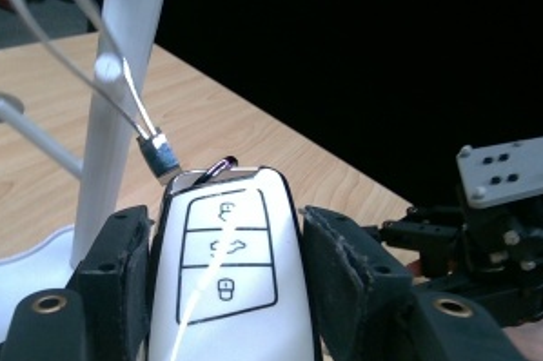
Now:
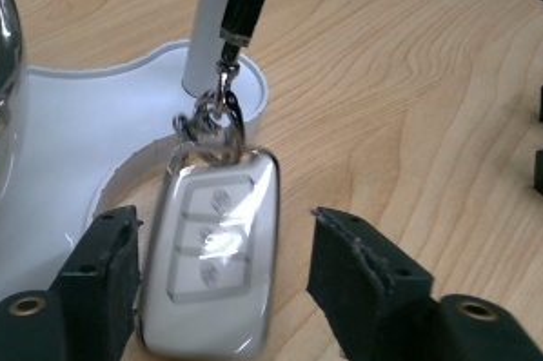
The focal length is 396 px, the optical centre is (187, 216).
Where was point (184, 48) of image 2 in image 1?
[70, 231]
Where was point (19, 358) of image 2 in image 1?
on the gripper
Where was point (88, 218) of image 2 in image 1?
out of view
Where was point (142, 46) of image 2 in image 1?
[41, 225]
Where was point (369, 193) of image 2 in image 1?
hidden
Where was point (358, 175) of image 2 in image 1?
hidden
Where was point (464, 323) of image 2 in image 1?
on the gripper
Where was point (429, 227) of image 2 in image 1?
hidden
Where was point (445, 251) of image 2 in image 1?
out of view
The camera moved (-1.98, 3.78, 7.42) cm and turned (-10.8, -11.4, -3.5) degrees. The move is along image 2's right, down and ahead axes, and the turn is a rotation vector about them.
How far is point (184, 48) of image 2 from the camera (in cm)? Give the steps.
Same point in image 1: (70, 231)
Lens distortion: small
With the camera's turn undone = (70, 231) rotated by (10.8, 11.4, 3.5) degrees = (153, 152)
Disparity in y = 152 - 48 = 104 px
Pixels from centre = 152 - 216 = -64 px
Depth = (focal length · move down - pixels from centre · move ahead) / disparity = (396 · 3.78 - (-64) · 7.42) / 104 = (1496.88 - (-474.88)) / 104 = 1971.76 / 104 = 19.0 cm
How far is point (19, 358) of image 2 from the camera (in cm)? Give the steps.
Same point in image 1: it moves with the camera, so can't triangulate
Depth ≈ 5.6 cm
